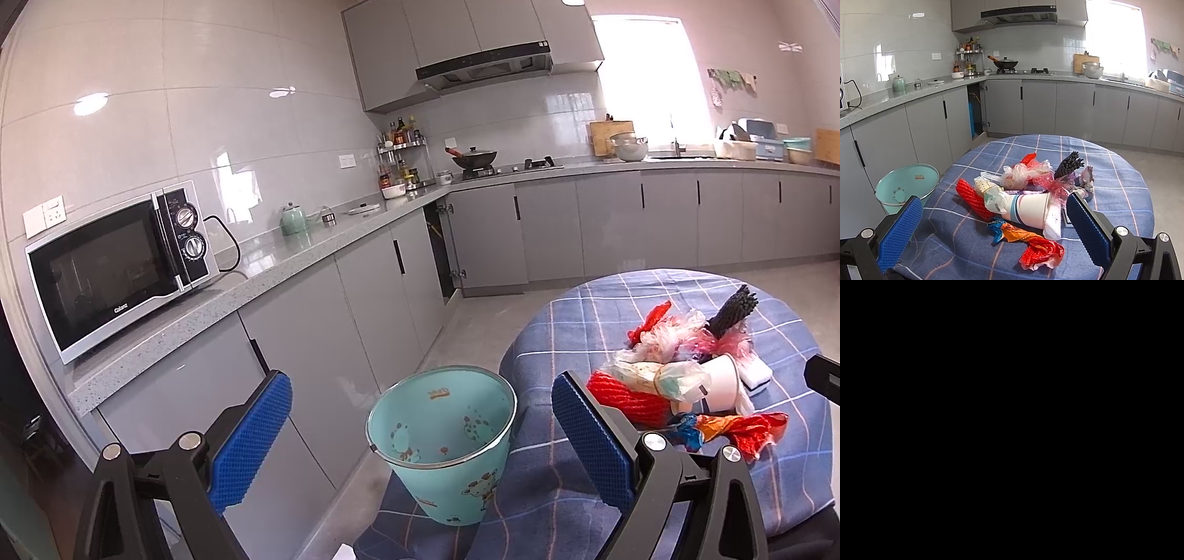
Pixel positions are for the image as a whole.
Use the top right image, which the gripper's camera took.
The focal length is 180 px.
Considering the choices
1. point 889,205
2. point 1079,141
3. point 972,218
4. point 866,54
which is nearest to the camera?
point 972,218

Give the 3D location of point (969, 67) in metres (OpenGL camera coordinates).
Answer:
(-0.596, 1.072, -2.385)

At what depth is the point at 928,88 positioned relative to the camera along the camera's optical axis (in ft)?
3.650

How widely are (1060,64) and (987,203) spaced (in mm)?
2372

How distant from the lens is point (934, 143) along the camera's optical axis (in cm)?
126.1

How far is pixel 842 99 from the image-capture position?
0.578 m

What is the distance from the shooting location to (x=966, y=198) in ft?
1.152

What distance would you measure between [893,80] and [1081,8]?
7.286 ft

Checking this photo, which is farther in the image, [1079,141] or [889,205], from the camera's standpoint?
[1079,141]

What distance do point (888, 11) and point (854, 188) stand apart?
63.21 inches

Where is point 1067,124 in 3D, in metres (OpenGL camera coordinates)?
(0.643, 0.183, -1.973)

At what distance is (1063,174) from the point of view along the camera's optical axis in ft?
1.080

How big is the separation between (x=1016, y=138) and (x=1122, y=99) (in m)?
1.626

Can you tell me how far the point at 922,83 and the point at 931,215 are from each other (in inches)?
67.12

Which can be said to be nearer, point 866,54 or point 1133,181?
point 1133,181

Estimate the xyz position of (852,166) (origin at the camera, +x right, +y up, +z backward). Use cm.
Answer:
(-76.8, -12.6, -59.5)

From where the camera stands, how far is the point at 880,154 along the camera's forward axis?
2.526 feet

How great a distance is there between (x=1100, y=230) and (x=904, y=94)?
48.83 inches

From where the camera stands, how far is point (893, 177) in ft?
1.673

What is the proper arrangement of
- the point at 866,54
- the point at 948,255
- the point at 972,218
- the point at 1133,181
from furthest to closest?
the point at 866,54, the point at 1133,181, the point at 972,218, the point at 948,255

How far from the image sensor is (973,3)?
1830 millimetres

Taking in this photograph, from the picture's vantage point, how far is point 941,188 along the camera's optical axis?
1.358ft

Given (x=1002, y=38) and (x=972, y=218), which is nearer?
(x=972, y=218)
